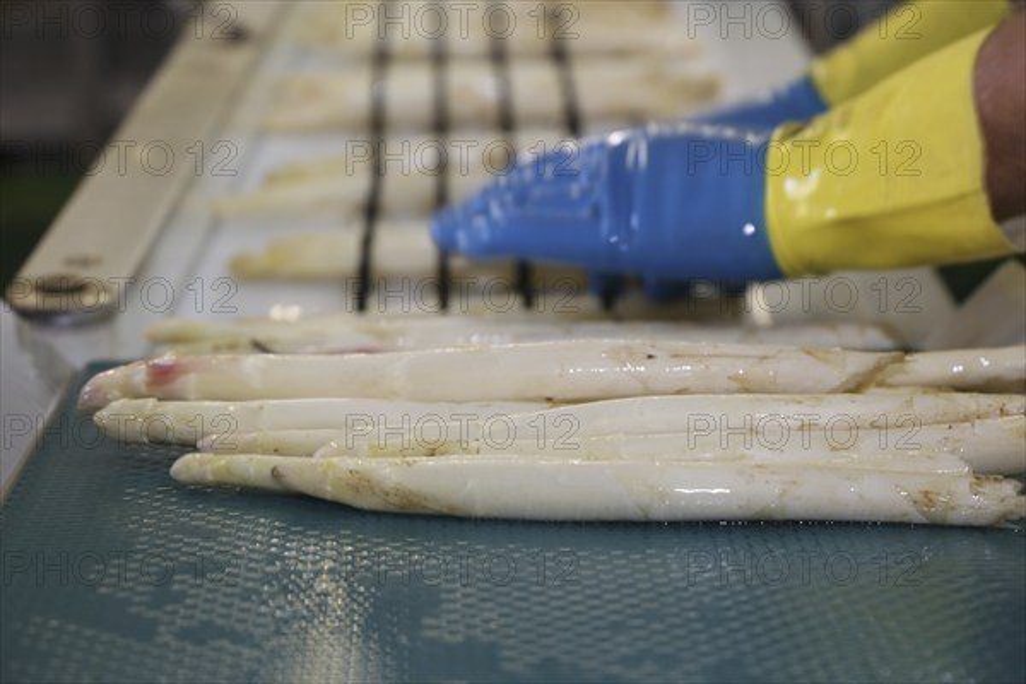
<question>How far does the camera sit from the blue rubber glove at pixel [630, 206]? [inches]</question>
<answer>32.7 in</answer>
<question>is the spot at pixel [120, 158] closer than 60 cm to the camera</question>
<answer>no</answer>
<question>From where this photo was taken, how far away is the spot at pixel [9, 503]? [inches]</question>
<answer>28.4 in</answer>
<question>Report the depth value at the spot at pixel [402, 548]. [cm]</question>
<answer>69.5 cm</answer>
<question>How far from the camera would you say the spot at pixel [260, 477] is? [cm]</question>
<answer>71.3 cm</answer>
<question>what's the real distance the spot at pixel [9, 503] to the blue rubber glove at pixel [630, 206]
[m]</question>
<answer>0.302 m</answer>
